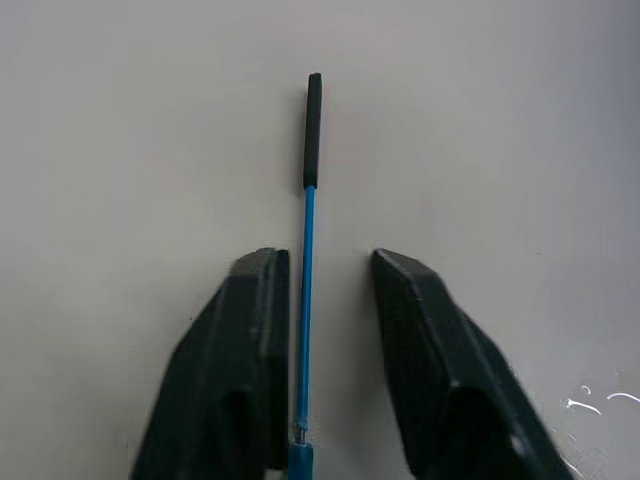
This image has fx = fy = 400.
camera-to-point column 349, row 203 distance: 10.7 cm
distance camera to point column 312, row 114: 10.8 cm
point column 270, row 189 distance from lens: 10.8 cm
depth to point column 637, row 396: 9.3 cm
point column 277, row 114 z distance from camera: 11.6 cm
Euclidean point column 311, row 169–point column 349, row 203: 1.4 cm
point column 311, row 169 depth (from camera): 10.4 cm
